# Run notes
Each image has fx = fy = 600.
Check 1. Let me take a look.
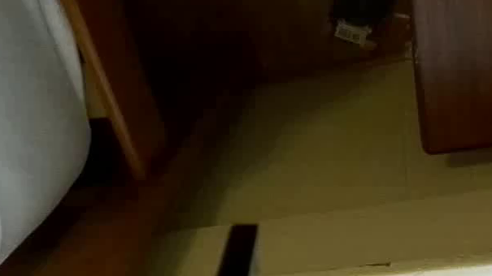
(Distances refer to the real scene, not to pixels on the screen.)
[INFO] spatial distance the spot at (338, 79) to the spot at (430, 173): 0.411 m
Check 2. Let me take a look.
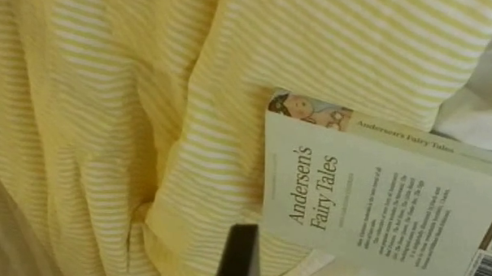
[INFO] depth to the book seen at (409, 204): 0.365 m
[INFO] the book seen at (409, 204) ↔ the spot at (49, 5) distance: 0.289 m
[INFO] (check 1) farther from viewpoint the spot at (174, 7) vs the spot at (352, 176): the spot at (174, 7)
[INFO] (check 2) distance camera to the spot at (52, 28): 0.455 m
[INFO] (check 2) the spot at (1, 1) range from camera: 0.520 m
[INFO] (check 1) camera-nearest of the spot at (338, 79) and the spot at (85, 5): the spot at (85, 5)
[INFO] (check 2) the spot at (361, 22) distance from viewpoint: 0.294 m
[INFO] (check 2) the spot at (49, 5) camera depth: 0.449 m
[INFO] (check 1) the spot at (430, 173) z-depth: 0.720 m
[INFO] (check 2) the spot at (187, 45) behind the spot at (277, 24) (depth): 0.081 m
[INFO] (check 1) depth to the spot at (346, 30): 1.104 m
